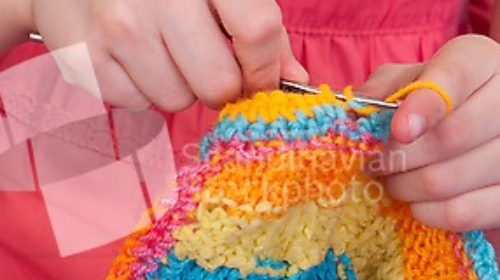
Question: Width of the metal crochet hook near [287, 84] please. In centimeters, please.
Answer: 0.4 cm

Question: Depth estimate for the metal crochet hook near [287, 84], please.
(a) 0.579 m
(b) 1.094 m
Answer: (a) 0.579 m

